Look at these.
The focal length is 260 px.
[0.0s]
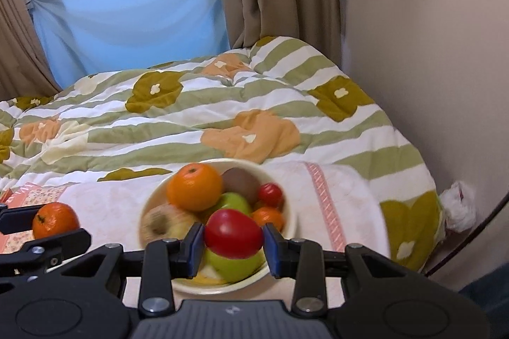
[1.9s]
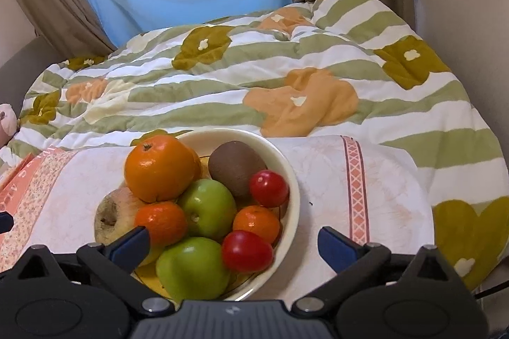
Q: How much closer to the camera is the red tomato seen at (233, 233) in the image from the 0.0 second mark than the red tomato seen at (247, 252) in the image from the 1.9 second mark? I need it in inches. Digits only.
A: 1.7
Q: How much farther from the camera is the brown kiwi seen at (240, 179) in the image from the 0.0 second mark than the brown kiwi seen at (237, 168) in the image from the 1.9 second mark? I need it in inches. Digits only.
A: 4.2
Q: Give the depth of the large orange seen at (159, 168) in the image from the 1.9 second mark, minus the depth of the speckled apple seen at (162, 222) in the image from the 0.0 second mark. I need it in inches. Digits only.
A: -3.2
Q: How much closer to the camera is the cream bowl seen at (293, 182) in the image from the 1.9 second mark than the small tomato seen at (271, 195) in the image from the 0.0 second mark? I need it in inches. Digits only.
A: 3.8
